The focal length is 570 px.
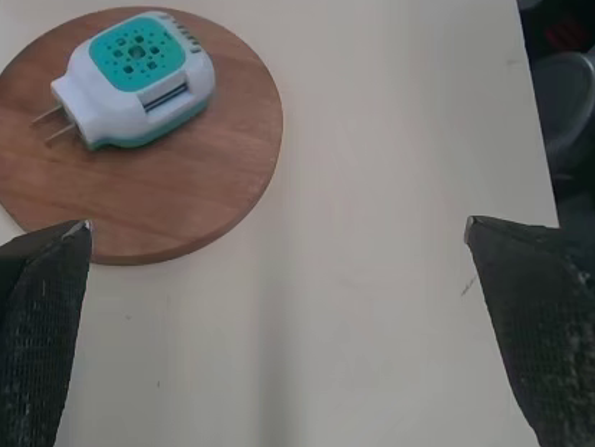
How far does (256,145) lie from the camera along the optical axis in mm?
260

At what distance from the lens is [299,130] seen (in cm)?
27.7

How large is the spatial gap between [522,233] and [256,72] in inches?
8.24

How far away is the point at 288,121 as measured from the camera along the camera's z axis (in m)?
0.278

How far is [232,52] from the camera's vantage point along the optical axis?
282 millimetres

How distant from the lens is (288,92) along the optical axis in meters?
0.285

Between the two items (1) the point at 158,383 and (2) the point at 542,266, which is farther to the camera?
(1) the point at 158,383

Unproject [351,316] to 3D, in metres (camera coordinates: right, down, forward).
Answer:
(0.022, 0.039, 0.242)

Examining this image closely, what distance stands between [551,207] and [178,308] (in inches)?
6.95

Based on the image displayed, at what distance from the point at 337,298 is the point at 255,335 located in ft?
0.125

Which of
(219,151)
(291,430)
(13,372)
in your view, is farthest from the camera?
(219,151)

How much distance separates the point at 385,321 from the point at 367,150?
83mm

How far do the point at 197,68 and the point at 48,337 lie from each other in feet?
0.580

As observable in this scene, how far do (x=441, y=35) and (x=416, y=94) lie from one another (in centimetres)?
4.5

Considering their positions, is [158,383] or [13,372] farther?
[158,383]

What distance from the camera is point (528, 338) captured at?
0.087 metres

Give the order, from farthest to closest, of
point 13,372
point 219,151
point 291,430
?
1. point 219,151
2. point 291,430
3. point 13,372

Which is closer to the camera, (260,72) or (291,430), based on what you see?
(291,430)

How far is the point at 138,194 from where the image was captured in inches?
9.58

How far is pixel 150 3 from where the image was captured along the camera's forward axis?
0.983 feet

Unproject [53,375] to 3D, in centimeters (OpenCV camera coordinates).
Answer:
(-3.5, 2.2, 7.9)

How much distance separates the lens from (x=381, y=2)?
31.8 cm

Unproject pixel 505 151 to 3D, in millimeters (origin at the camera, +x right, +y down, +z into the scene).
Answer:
(100, -35, 285)
